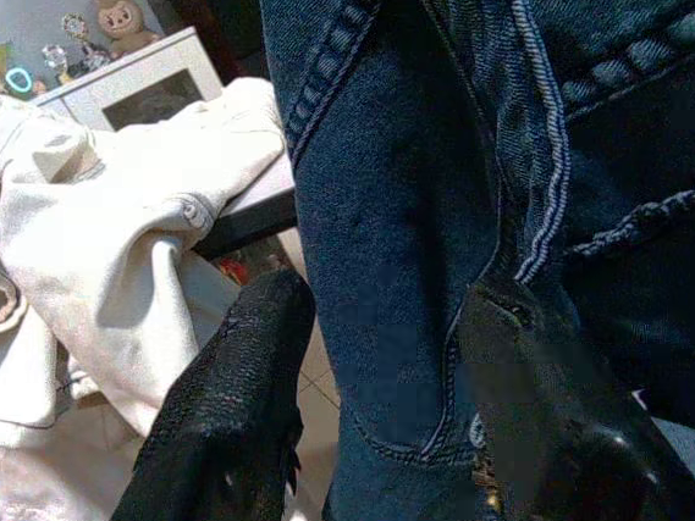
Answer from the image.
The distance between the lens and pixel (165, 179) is 12.2 in.
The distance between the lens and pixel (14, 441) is 10.6 in.
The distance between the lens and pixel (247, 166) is 13.7 in.
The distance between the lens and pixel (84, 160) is 13.2 in.
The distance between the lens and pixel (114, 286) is 9.6 in.
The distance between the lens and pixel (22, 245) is 10.3 in.
